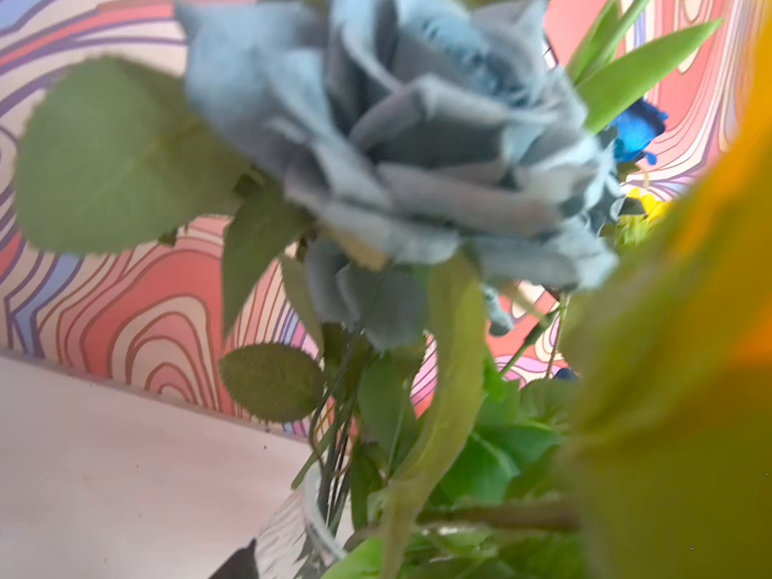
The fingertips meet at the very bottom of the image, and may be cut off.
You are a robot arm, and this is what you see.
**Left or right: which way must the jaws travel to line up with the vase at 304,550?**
Left, as far as I can tell.

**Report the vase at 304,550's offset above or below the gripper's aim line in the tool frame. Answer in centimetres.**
The gripper should go 6.5 cm down.

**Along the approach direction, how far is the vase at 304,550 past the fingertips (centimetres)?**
Approx. 5.5 cm.

